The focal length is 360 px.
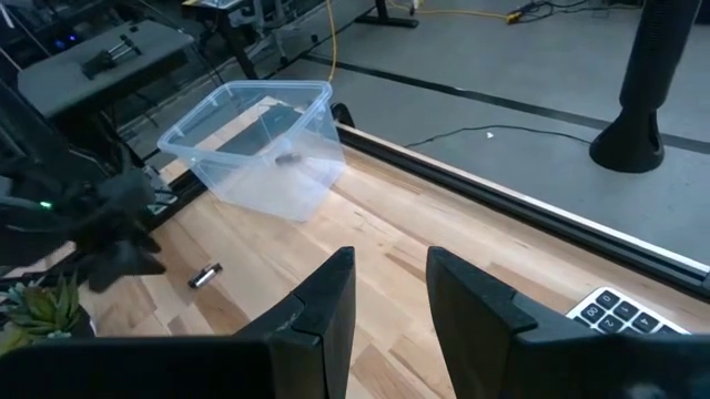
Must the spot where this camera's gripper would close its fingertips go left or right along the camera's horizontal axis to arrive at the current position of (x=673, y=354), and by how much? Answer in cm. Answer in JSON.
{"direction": "right", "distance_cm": 2.0}

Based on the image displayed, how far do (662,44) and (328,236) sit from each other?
4.389 ft

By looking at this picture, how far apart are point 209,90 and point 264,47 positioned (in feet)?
2.31

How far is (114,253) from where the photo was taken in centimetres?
38.5

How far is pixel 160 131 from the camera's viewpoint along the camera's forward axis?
3043 millimetres

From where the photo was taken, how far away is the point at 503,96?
2110 millimetres

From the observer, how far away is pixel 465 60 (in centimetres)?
252.5

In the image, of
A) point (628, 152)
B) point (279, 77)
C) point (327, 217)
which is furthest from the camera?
point (279, 77)

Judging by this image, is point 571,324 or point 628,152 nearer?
point 571,324

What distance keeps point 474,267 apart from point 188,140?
0.62 meters

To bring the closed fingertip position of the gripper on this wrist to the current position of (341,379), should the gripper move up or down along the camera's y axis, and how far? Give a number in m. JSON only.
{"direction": "down", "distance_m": 0.021}

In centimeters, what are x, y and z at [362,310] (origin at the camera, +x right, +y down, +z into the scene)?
(0.1, 13.3, 43.5)

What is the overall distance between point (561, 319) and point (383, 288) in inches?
15.56

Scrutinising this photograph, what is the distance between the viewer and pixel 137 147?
116.41 inches

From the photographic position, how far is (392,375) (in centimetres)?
37.6

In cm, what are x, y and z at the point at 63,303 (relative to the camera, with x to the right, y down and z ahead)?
(-38.6, 13.3, 46.4)

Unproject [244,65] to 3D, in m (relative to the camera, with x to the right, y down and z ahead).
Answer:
(-0.898, -1.034, 2.764)

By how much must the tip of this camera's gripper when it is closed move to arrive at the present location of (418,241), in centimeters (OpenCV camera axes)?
(6.6, 3.6, 37.4)

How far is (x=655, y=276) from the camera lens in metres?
0.37

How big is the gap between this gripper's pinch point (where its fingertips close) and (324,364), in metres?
0.05

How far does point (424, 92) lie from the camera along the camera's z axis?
2.38 metres

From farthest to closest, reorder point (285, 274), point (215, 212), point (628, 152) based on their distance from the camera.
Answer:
point (628, 152)
point (215, 212)
point (285, 274)

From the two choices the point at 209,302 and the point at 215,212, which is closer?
the point at 209,302

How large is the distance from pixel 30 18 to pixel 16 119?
2.67m

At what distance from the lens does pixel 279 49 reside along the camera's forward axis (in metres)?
3.45

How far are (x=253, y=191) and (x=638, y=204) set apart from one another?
4.915 feet

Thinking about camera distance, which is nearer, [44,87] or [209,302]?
[209,302]
